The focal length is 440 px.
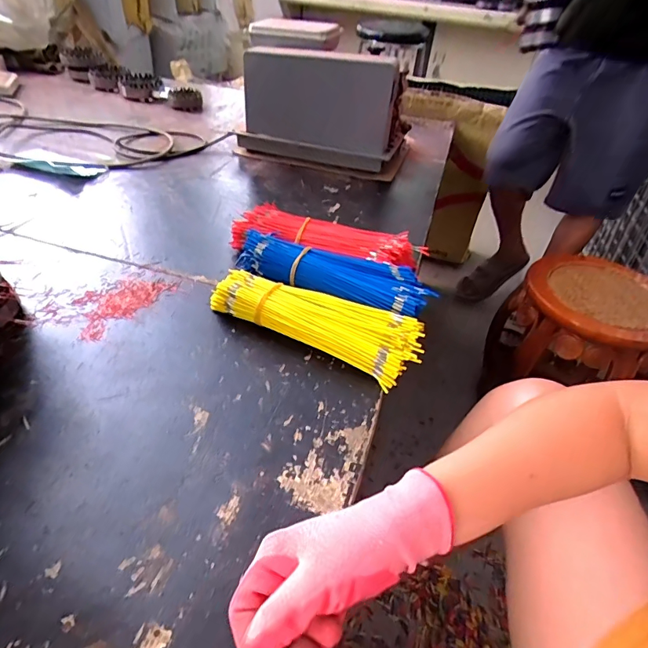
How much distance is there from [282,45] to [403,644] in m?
1.135

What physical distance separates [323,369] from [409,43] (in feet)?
6.425

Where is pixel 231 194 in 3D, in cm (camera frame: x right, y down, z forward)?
(-17.2, -23.9, 81.3)

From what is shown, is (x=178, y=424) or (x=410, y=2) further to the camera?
(x=410, y=2)

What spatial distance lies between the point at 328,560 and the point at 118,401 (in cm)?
29.2

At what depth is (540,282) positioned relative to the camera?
3.147 ft

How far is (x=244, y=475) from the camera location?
0.386 metres

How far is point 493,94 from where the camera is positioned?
131.4 cm

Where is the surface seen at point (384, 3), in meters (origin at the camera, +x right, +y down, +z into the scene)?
(0.327, -1.747, 2.397)

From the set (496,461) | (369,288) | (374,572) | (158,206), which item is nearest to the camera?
(374,572)

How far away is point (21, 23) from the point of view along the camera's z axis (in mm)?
1441

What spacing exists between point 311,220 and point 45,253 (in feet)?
1.220

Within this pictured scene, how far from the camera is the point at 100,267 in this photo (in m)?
0.598

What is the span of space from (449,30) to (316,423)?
2461 mm

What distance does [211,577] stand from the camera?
0.323 metres

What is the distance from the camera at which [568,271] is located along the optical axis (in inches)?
39.46

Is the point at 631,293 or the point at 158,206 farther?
the point at 631,293

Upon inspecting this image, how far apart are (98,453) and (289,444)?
0.173 m

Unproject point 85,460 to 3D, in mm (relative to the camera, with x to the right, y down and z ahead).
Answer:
(-213, 122, 392)

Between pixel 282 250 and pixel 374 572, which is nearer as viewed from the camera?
pixel 374 572

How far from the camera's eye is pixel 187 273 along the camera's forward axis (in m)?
0.603

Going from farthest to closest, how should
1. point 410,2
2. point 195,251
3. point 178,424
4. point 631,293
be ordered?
1. point 410,2
2. point 631,293
3. point 195,251
4. point 178,424

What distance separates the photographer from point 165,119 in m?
1.067
